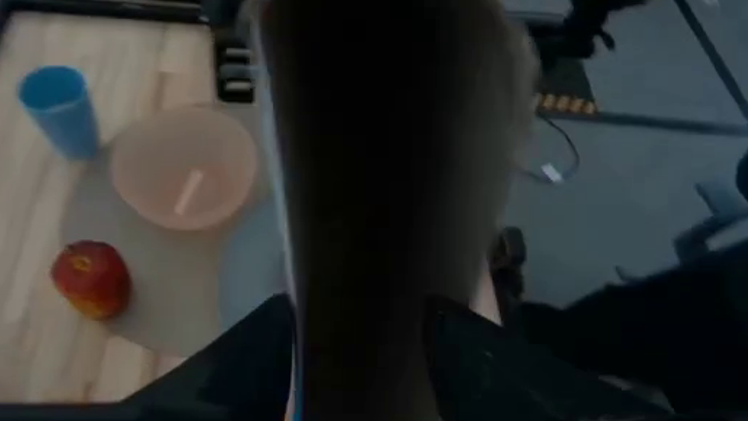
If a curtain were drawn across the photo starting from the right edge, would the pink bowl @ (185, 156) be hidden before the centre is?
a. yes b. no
b
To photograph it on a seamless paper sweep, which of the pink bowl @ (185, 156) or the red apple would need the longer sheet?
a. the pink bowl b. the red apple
a
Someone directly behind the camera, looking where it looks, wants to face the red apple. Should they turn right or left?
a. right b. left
b
